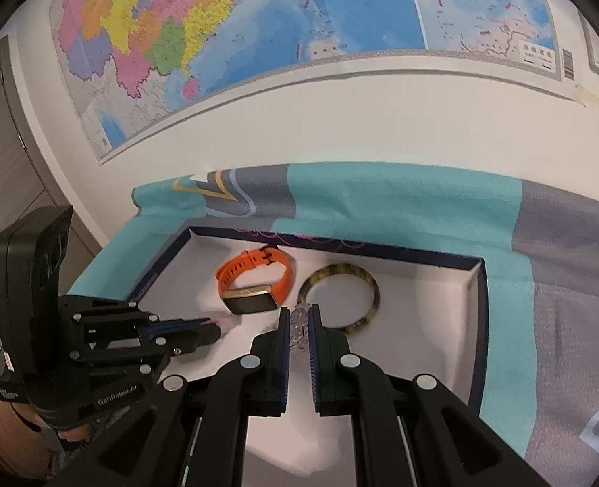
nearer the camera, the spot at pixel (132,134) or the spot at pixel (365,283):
The spot at pixel (365,283)
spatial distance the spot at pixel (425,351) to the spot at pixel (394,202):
0.150 metres
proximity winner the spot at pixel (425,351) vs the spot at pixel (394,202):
The spot at pixel (425,351)
